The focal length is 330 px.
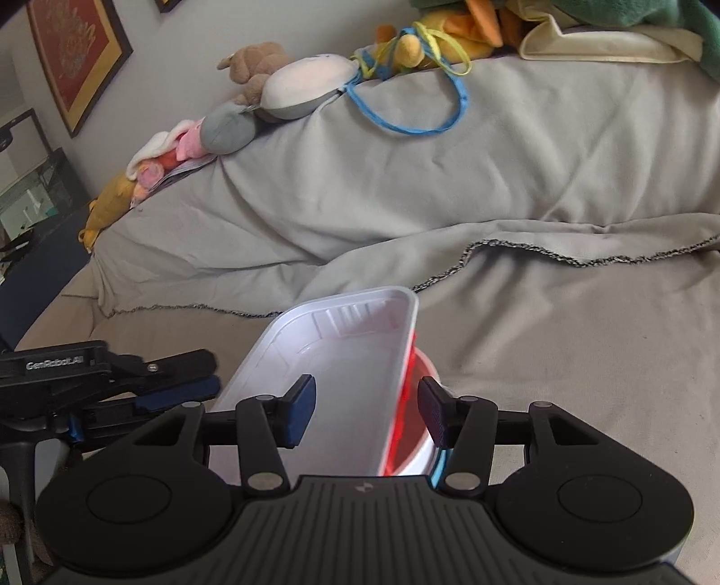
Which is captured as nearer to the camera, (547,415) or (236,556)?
(236,556)

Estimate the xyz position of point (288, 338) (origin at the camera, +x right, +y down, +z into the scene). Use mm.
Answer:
(-48, 23, 211)

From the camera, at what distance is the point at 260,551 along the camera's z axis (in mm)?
39

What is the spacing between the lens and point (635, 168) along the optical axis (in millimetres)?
333

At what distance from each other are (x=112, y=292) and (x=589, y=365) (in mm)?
1474

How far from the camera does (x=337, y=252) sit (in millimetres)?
607

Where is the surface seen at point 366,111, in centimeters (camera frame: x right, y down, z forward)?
(0.3, -28.1, 44.0)

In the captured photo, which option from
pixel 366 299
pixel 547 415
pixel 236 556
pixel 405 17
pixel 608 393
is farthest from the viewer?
pixel 405 17

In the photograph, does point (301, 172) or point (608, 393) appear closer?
point (608, 393)

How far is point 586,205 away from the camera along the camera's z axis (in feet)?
1.33

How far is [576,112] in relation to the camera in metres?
0.33

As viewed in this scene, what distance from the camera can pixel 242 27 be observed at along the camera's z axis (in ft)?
1.88

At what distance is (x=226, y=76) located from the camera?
2.215 ft

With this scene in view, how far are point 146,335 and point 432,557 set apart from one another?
0.89m

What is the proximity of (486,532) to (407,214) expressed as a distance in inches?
20.58

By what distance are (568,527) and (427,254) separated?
477 millimetres

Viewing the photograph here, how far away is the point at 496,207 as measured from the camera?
1.530ft

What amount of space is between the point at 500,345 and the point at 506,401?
0.230 ft

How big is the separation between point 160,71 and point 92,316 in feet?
3.16

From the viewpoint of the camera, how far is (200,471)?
5.6cm

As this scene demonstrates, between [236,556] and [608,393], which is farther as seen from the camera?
[608,393]

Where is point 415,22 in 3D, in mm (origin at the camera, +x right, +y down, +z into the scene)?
(76, -413, 365)

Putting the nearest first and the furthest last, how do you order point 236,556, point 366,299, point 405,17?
1. point 236,556
2. point 366,299
3. point 405,17
